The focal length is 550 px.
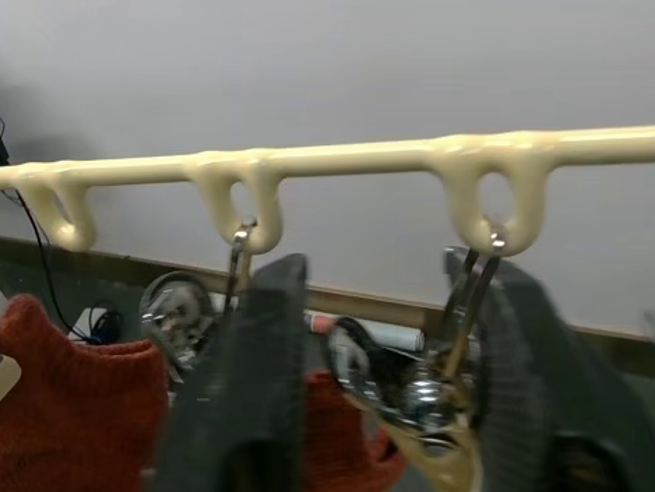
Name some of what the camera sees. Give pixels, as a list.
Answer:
- bare metal clip (436, 429)

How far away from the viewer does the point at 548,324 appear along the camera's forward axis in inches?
2.95

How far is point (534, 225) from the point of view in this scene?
89 mm

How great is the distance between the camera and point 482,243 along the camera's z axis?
0.293ft

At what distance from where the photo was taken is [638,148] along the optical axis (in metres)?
0.079

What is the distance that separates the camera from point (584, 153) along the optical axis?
81 millimetres

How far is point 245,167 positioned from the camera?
9.7 centimetres

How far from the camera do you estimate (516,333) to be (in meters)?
0.075
